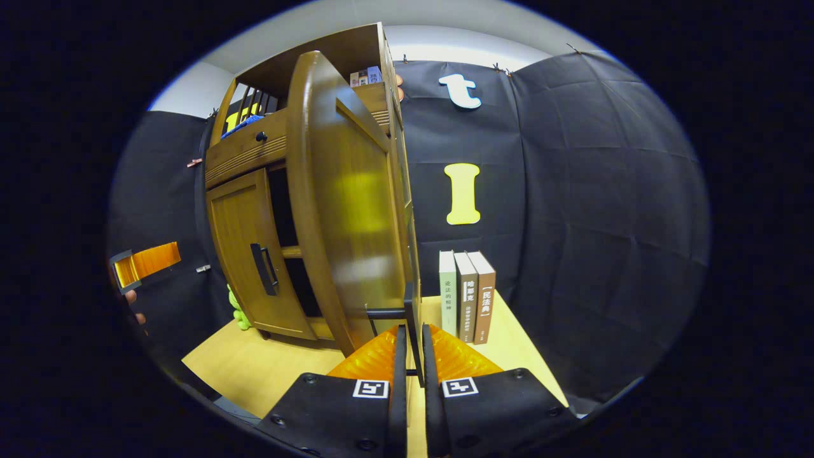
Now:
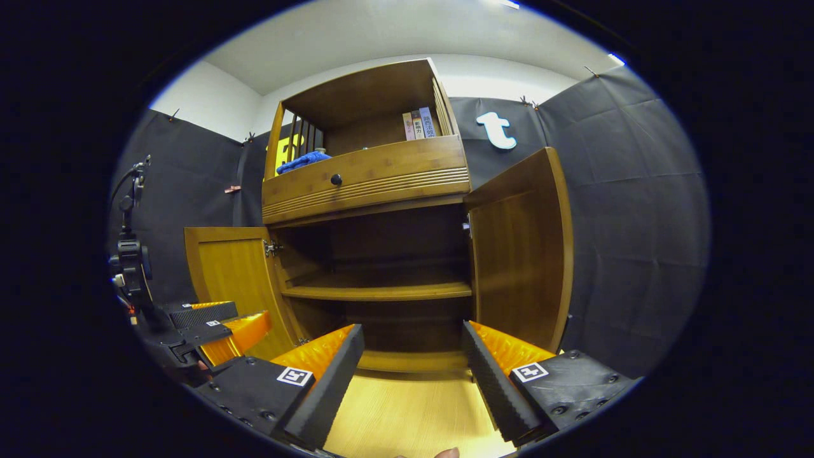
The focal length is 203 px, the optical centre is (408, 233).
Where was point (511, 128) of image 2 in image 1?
[477, 89]
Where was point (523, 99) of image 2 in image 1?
[495, 66]
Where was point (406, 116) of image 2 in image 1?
[353, 75]
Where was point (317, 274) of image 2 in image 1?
hidden
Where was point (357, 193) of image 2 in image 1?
[278, 146]
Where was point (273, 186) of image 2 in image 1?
[214, 152]
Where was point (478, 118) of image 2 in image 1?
[441, 79]
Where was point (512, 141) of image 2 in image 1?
[477, 101]
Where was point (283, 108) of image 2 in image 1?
[237, 82]
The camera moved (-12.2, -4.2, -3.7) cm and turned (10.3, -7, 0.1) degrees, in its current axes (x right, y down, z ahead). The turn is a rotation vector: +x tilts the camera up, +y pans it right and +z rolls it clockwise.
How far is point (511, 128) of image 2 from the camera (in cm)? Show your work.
Same point in image 1: (477, 89)
Lens distortion: too large to triangulate
Depth by eye ≈ 90.8 cm
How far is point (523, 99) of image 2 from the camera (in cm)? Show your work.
Same point in image 1: (495, 66)
Lens distortion: too large to triangulate
Depth by eye ≈ 88.8 cm
